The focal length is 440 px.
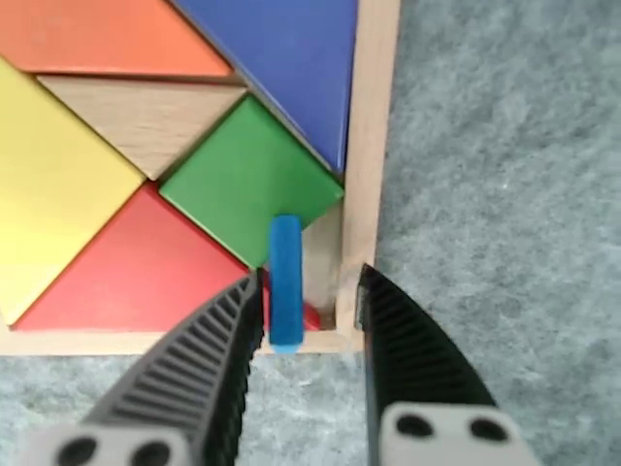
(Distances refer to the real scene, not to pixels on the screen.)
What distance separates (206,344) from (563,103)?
11.0cm

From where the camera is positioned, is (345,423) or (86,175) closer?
(86,175)

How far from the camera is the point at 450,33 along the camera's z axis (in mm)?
109

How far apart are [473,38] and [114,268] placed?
0.113m

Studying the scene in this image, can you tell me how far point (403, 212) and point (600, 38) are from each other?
6.6 centimetres

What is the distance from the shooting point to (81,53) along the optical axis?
0.325 feet

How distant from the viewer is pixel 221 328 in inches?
3.95

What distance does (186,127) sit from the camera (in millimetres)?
111

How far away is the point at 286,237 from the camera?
0.382 ft

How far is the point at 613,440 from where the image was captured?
0.610 ft

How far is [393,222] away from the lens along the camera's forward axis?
0.432 feet

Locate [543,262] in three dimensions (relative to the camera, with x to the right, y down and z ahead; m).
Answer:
(0.075, 0.008, 0.141)

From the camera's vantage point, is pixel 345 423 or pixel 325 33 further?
pixel 345 423

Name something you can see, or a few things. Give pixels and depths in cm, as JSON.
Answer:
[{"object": "red triangle", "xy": [136, 267], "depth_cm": 12.5}, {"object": "green square", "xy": [247, 180], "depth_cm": 11.5}, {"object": "large blue triangle", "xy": [291, 58], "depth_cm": 10.5}, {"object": "wood-coloured triangle", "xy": [146, 116], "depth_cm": 10.9}, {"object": "square wooden tray", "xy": [375, 146], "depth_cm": 11.4}]

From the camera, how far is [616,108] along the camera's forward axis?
0.390 feet

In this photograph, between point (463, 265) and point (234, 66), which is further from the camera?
point (463, 265)

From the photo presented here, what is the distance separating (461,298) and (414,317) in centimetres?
4.9

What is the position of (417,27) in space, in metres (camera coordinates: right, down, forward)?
(0.027, -0.051, 0.108)
